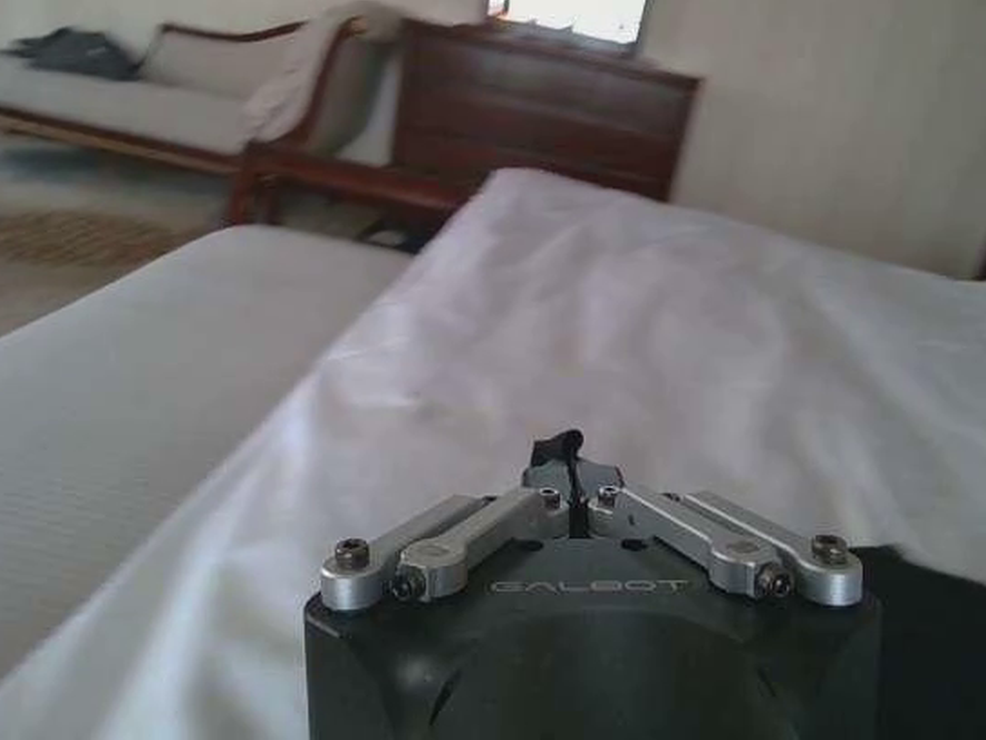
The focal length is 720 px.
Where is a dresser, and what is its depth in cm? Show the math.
Location: (495, 100)
Edges: (402, 97), (685, 125)
Apparent size = sqrt((685 - 402)**2 + (125 - 97)**2) = 284 px
Actual size ~ 111.1 cm
Depth = focal length * actual size / apparent size = 720 * 111.1 / 284 = 281.7 cm
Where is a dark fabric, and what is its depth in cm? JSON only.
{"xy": [77, 51], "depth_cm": 294.5}
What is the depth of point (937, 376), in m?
0.763
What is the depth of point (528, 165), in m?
2.859
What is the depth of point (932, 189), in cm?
324.4
